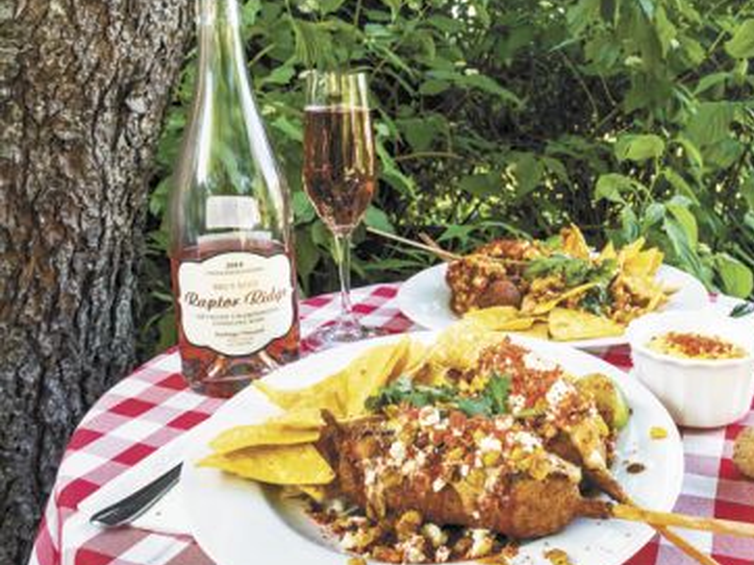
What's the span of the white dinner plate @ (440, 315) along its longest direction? 25.2 cm
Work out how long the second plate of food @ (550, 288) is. 24.6 cm
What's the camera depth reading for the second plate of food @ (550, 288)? 95.2 cm
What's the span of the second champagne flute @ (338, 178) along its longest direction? 20.7 cm
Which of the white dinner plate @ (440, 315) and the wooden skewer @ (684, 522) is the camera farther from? The white dinner plate
